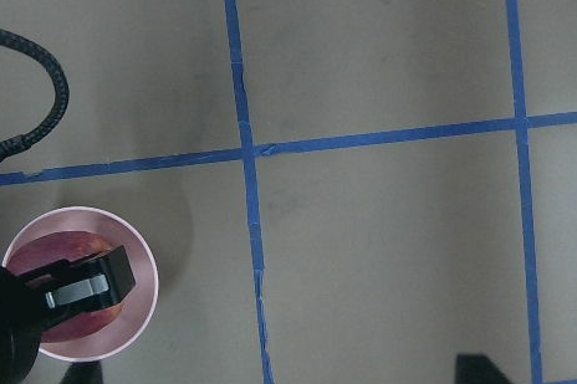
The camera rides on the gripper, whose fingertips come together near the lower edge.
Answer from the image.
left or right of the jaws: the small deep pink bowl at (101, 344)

Left

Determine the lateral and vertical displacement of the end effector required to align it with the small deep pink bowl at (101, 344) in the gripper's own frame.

11.8 centimetres left and 11.6 centimetres down

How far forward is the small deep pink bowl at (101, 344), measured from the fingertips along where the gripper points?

28.4 centimetres

